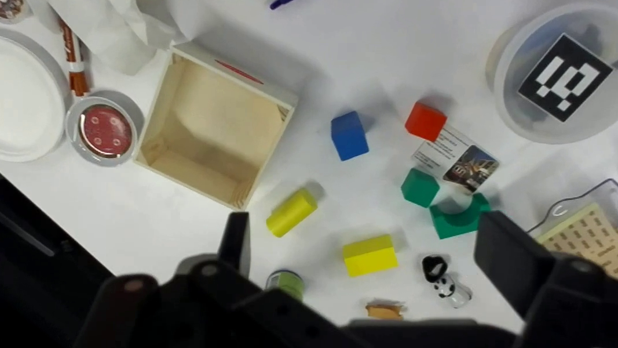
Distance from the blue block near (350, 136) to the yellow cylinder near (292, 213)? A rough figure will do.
about 13 cm
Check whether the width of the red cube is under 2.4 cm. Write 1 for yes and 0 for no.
0
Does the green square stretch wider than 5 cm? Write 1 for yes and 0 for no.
0
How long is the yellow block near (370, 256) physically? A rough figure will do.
about 6 cm
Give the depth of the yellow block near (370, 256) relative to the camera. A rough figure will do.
about 50 cm
